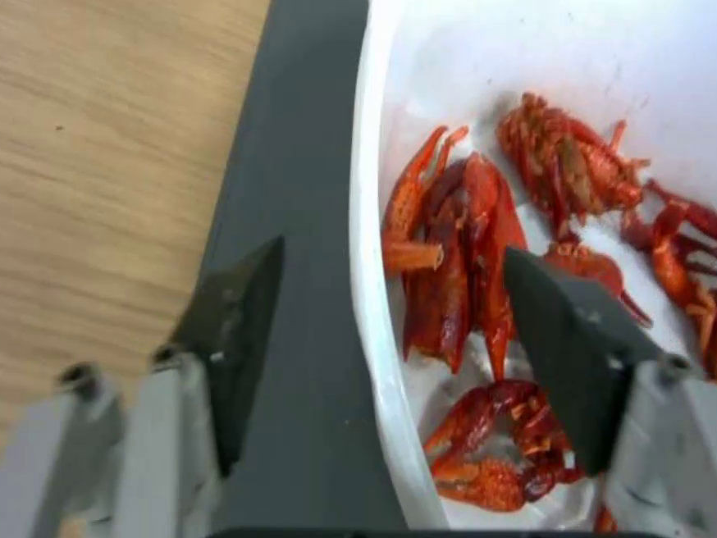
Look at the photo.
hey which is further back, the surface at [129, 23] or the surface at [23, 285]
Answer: the surface at [129, 23]
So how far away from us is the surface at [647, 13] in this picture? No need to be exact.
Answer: about 7 inches
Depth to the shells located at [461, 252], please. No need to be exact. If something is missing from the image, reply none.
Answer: about 7 inches
